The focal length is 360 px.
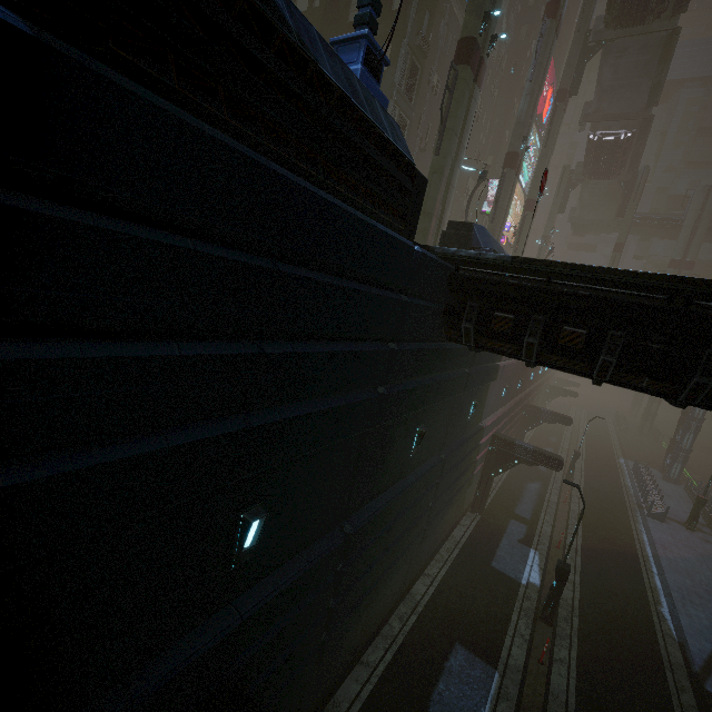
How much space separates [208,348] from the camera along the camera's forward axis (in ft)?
11.6

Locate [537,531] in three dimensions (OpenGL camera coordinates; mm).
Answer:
(10354, -9974, -20266)

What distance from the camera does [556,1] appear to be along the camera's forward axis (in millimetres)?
22328

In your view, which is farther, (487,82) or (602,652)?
(487,82)

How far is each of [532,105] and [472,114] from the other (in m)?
10.9

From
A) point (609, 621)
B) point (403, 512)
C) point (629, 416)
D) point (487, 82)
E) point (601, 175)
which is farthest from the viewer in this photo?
point (629, 416)

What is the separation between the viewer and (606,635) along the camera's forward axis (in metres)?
14.0

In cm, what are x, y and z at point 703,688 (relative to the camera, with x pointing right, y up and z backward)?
(1233, -1178, -1262)

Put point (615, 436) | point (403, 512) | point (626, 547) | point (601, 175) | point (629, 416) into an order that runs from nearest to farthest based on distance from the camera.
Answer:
point (403, 512) < point (626, 547) < point (601, 175) < point (615, 436) < point (629, 416)

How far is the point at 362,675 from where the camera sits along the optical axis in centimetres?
1052

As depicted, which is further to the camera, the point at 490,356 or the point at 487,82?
the point at 487,82

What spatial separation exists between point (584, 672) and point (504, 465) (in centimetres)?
893

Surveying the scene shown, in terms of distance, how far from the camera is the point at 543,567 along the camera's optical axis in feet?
56.5

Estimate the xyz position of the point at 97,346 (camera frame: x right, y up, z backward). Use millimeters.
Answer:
(-2002, 73, -2756)

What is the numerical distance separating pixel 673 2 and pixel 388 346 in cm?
3866

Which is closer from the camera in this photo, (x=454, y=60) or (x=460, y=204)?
(x=454, y=60)

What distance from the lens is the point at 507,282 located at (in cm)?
734

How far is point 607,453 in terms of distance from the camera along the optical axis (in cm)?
3838

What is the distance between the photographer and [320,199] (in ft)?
13.7

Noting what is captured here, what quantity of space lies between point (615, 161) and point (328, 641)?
154 feet

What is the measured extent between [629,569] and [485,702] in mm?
13244

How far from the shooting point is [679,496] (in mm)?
30375

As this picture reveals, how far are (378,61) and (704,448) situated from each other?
71736 millimetres
